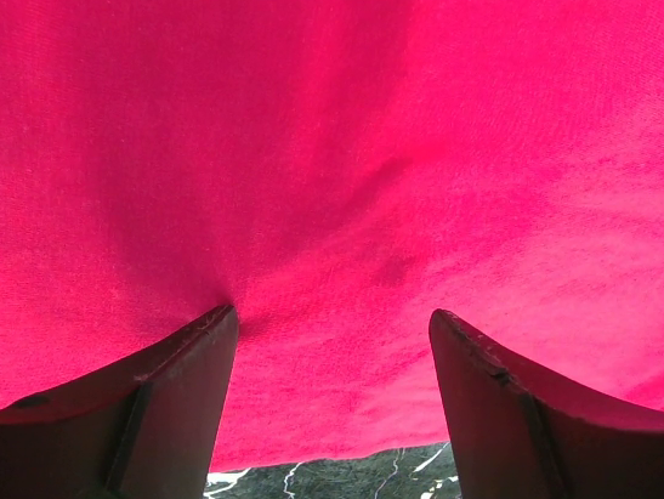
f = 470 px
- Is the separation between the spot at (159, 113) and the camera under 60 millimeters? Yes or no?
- no
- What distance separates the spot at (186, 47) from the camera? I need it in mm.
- 103 millimeters
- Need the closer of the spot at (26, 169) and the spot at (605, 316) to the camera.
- the spot at (26, 169)
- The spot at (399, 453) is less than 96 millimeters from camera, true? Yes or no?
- no
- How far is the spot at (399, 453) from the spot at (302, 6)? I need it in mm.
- 199 millimeters
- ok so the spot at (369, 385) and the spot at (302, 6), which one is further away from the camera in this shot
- the spot at (369, 385)
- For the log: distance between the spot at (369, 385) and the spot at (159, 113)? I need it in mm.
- 128 millimeters
